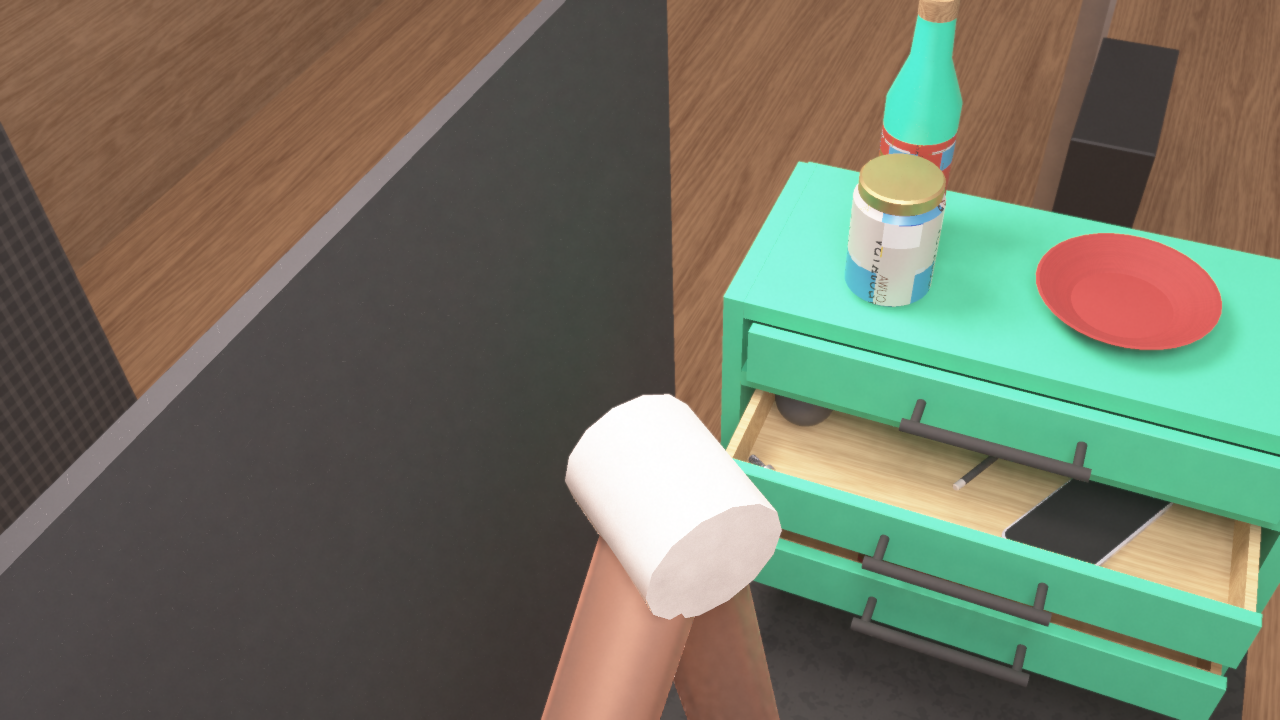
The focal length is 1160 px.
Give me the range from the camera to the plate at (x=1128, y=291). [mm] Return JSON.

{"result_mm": 965}

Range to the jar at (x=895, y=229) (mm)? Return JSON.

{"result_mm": 905}

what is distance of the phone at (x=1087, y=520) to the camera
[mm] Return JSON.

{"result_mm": 992}

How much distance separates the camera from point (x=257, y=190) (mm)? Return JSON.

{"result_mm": 3322}

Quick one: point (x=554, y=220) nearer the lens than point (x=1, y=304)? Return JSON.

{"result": true}

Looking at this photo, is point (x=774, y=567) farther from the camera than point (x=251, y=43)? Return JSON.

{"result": false}

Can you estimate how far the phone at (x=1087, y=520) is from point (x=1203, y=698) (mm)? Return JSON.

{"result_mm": 162}

